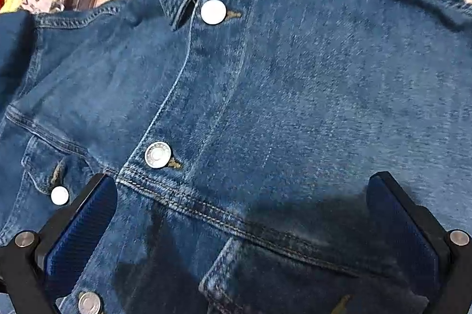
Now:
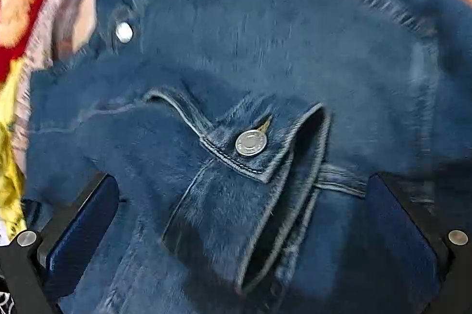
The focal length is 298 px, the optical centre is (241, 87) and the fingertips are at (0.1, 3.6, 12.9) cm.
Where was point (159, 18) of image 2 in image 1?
[289, 16]
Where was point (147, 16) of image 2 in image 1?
[264, 4]
